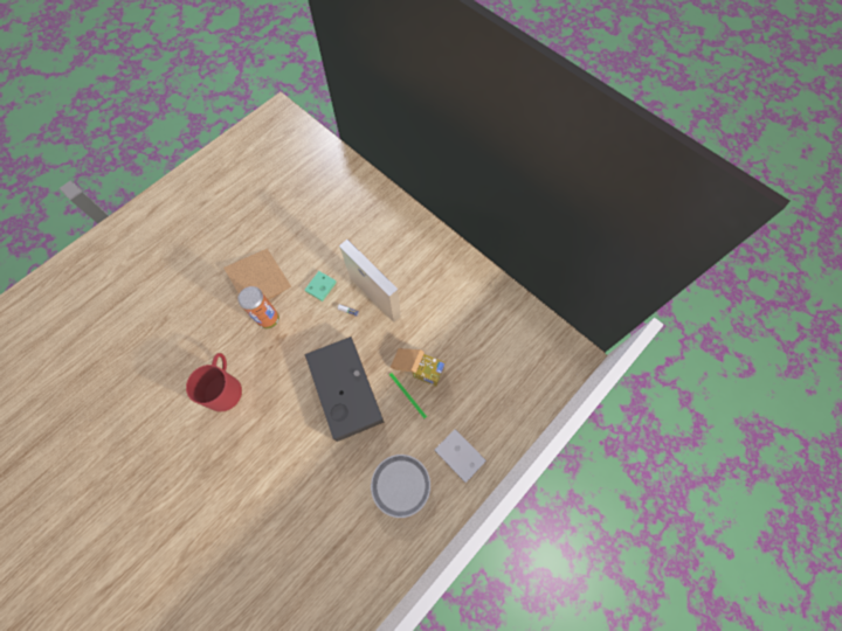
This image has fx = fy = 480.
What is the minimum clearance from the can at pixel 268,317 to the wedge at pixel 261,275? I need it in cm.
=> 1.8
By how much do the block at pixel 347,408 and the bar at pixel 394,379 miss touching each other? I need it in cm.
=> 4.7
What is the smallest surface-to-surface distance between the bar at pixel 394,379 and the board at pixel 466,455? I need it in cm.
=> 6.1
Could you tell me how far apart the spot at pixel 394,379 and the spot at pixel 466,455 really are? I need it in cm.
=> 22.7
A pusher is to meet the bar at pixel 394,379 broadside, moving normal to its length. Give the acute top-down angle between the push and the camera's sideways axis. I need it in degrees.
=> 38
